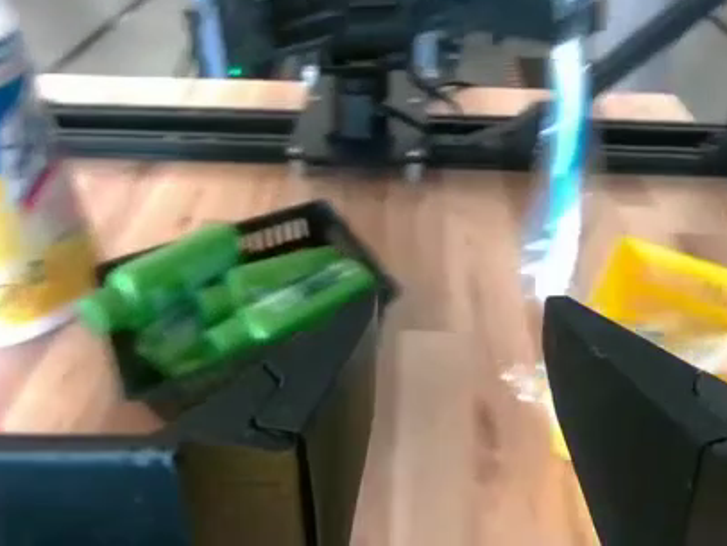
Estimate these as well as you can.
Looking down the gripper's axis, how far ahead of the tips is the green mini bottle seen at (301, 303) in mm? 197
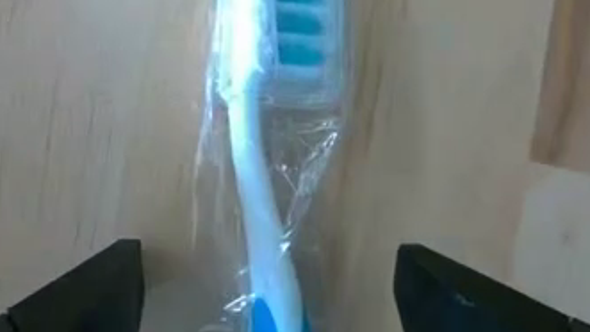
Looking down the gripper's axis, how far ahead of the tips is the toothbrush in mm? 7
